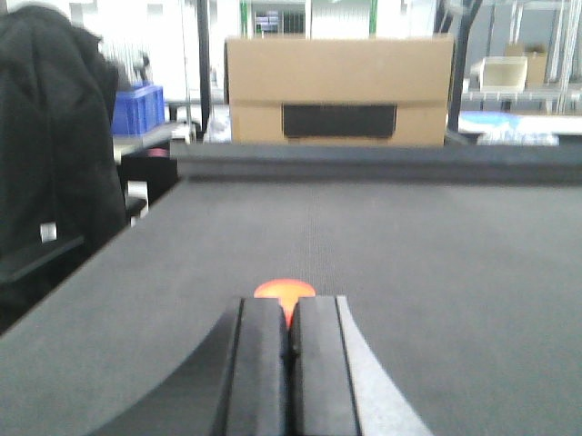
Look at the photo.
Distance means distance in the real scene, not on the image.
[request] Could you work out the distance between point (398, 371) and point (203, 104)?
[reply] approximately 1.709 meters
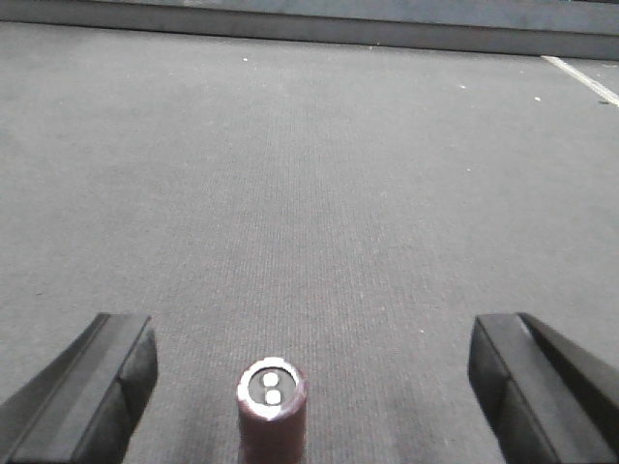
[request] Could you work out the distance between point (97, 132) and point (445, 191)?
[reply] approximately 0.337 meters
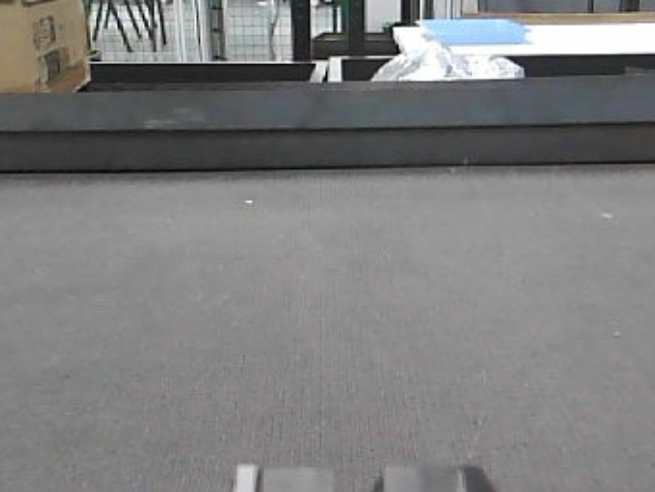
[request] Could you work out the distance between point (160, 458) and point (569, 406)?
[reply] approximately 0.206 meters
